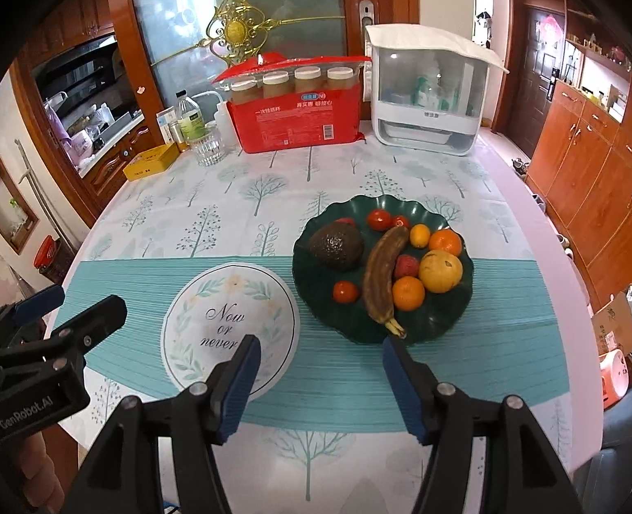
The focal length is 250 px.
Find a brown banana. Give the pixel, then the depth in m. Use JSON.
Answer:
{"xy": [380, 275], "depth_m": 0.277}

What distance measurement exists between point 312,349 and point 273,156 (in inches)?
17.36

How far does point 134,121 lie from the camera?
4.113 ft

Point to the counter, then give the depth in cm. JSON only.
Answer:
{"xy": [361, 172], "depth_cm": 46.9}

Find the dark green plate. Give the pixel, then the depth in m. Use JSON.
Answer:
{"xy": [443, 320], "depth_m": 0.249}

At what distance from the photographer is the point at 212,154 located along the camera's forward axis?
1.826ft

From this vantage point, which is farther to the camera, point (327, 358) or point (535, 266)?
point (535, 266)

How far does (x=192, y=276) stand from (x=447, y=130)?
1.882ft

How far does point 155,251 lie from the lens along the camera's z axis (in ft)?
1.316

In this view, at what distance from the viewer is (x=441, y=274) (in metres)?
0.260

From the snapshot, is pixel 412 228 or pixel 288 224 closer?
pixel 412 228

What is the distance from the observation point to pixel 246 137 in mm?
521

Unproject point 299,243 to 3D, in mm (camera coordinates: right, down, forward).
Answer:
(-22, -18, 337)

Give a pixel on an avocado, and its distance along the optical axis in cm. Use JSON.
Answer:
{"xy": [336, 245], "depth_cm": 29.5}

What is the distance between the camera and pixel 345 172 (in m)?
0.473

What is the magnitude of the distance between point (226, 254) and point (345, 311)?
20.8 cm

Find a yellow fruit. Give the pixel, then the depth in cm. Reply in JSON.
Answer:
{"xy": [440, 271], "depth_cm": 26.1}

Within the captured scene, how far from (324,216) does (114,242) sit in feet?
1.582

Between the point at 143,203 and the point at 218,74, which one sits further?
the point at 218,74

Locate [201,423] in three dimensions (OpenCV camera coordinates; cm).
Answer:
(-3.7, 5.2, 6.1)

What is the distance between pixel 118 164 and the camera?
1.191 m

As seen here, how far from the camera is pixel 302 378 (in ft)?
0.829
